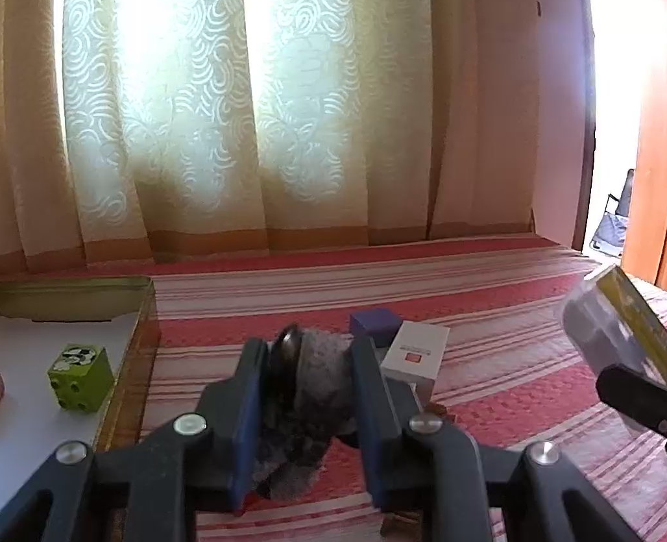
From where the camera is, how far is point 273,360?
0.371 ft

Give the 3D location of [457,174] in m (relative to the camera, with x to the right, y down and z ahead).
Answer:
(0.199, -0.151, 0.598)

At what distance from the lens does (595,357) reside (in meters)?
0.141

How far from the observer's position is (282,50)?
0.451 meters

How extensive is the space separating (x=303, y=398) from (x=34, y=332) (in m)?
0.326

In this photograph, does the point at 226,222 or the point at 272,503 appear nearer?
the point at 272,503

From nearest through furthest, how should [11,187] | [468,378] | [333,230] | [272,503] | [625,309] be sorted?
[625,309], [272,503], [468,378], [11,187], [333,230]

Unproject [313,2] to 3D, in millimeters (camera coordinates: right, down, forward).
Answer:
(-20, -339, 419)

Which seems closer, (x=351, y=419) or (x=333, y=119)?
(x=351, y=419)

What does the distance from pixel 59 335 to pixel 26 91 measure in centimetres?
30.2

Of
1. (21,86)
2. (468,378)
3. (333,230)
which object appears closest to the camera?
(468,378)

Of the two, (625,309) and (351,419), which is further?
(625,309)

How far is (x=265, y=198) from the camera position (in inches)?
20.83

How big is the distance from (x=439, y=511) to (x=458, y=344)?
303 mm

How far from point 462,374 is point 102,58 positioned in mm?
498

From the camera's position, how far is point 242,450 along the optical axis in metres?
0.075

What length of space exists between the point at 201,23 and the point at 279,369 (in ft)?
1.454

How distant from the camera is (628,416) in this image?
0.121 meters

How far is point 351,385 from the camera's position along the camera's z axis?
110mm

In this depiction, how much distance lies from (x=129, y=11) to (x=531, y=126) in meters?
0.666

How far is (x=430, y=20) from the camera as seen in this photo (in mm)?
478

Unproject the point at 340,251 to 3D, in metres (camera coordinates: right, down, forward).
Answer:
(0.010, -0.028, 0.569)

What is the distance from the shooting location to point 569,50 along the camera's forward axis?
2.213ft
